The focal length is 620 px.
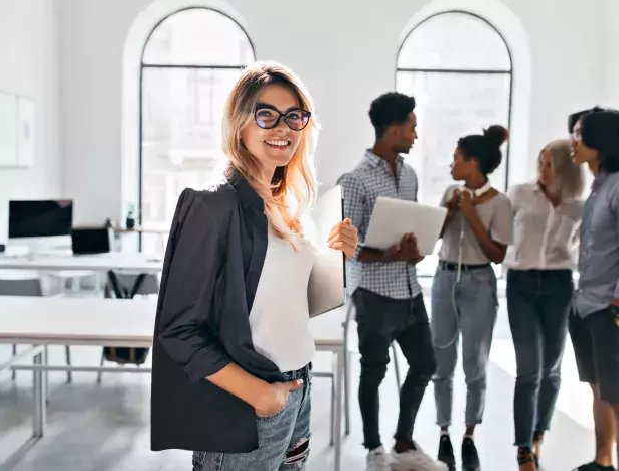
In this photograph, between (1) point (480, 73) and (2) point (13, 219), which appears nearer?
(2) point (13, 219)

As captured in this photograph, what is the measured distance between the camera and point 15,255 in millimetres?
4534

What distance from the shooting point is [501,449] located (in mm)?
3025

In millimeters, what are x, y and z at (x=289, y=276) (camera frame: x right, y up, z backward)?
(-39, -78, -1197)

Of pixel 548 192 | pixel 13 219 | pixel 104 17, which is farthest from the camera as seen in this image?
pixel 104 17

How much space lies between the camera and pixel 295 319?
1.21 m

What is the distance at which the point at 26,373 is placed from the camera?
13.5ft

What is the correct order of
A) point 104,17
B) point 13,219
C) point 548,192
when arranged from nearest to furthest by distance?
1. point 548,192
2. point 13,219
3. point 104,17

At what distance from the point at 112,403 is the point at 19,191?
2.46 m

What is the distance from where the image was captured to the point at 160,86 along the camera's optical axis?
6.49 metres

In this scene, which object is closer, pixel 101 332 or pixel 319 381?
pixel 101 332

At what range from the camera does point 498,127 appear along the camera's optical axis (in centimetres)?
285

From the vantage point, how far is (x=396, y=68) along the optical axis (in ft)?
19.4

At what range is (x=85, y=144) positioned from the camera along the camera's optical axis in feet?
19.8

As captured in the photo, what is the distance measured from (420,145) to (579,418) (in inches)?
137

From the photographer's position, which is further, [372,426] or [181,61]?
[181,61]

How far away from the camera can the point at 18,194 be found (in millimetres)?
5220

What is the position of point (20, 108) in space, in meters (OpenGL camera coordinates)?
(-2.39, 1.05, -5.16)

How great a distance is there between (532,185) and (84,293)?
4.36 meters

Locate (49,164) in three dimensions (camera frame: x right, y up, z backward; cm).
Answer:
(-241, 66, -580)

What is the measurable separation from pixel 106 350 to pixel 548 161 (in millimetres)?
2694

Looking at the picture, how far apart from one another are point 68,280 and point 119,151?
132 cm

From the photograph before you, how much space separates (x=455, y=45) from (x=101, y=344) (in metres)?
5.21
